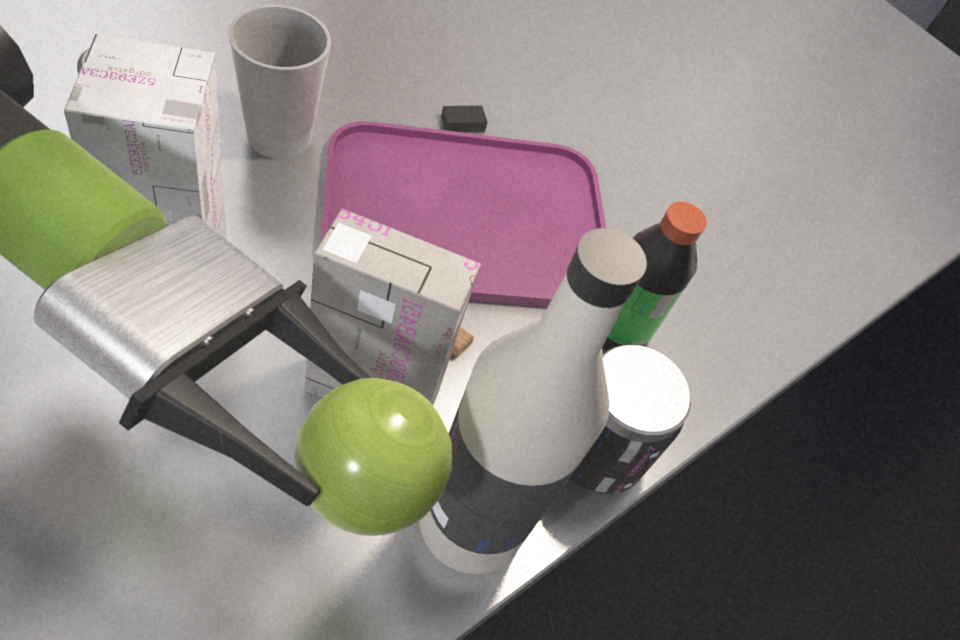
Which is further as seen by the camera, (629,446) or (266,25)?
(266,25)

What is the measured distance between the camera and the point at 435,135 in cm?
79.5

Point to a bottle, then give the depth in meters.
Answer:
[532,411], 0.412 meters

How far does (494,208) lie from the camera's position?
30.13 inches

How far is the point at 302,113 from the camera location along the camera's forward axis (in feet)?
2.329

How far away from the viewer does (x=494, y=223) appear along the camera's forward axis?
75.5 cm

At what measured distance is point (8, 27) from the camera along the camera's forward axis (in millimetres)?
774

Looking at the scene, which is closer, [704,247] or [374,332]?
[374,332]

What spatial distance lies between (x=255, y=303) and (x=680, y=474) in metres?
1.148

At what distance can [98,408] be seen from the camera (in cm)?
58.7

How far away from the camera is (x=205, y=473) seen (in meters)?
0.576

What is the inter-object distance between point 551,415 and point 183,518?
284 millimetres

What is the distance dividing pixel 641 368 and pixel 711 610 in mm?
889

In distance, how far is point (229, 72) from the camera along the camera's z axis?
799 mm

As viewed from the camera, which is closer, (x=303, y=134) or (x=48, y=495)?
(x=48, y=495)

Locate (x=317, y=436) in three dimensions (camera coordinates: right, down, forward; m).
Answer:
(-0.074, 0.053, 0.386)

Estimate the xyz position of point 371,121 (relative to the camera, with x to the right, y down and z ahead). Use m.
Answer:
(-0.101, -0.184, 0.783)

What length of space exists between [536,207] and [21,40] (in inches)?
19.38
